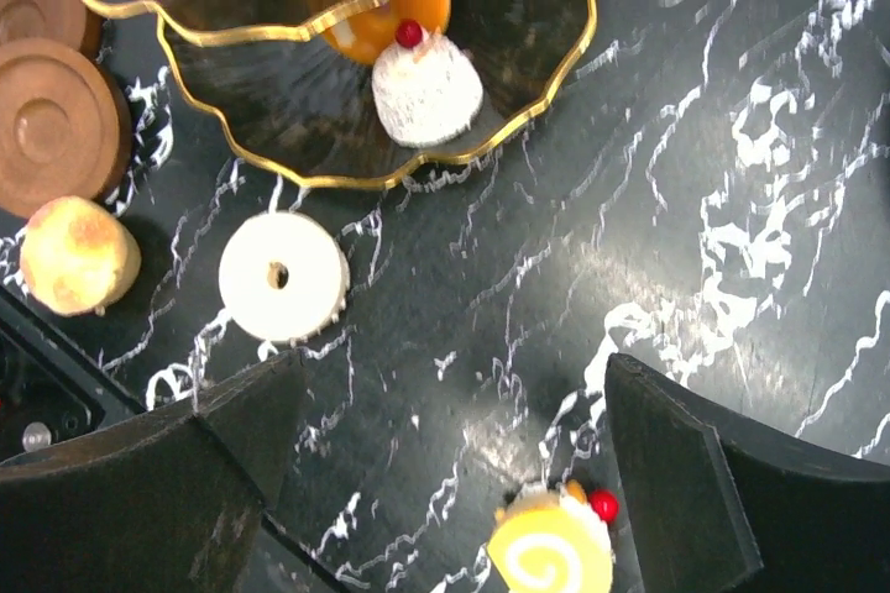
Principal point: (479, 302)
Estimate the position of the white donut with respect to the gripper's fingertips: three numbers x, y, z in inches, camera axes x right, y forward, z up.
(-4.0, 6.0, 1.3)
In inches, what are the coordinates of the yellow roll cake in a camera-aligned frame (x right, y forward, z up) whose origin is the gripper's fingertip point?
(1.5, 3.6, -3.8)
